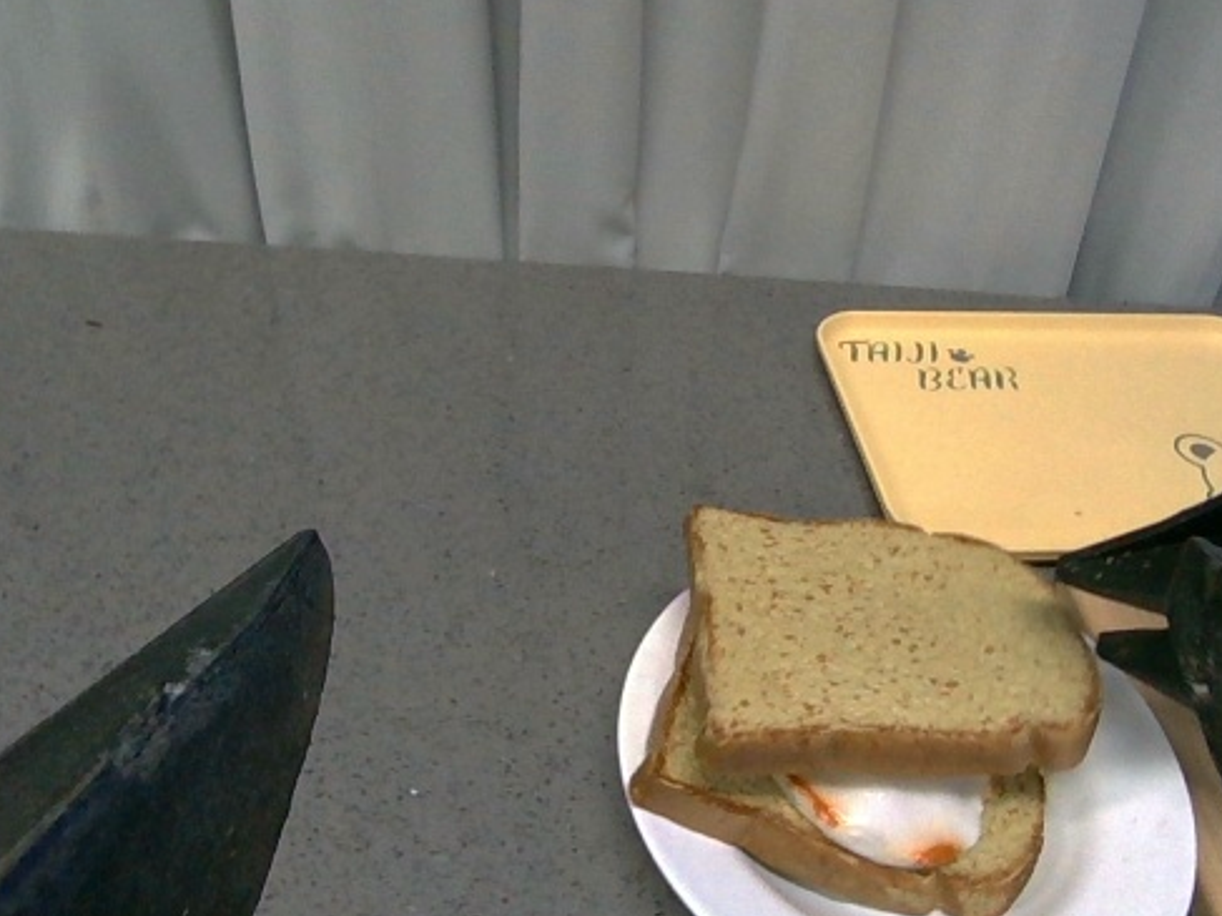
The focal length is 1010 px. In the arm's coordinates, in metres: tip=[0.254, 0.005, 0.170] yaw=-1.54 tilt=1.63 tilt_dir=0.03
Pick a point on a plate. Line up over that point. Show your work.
Plate: at (1107, 897)
Spot straight below the gripper: below the picture
Gap right in the picture ≈ 0.146 m
Gap up in the picture ≈ 0.133 m
Picture right, in the arm's axes = (cos(yaw), sin(yaw)) = (cos(-1.54), sin(-1.54)) = (0.031, -1.000)
Picture up, in the arm's axes = (-sin(yaw), cos(yaw)) = (1.000, 0.031)
Move = gap right · picture right + gap up · picture up = 0.146 · (0.031, -1.000) + 0.133 · (1.000, 0.031) = (0.138, -0.142) m
Goal = tip + move = (0.254, 0.005) + (0.138, -0.142) = (0.392, -0.137) m
Length of the move = √(0.138² + (-0.142)²) = 0.198 m
Lined up to begin with (within 0.02 m)? 0.198 ≥ 0.02, so no
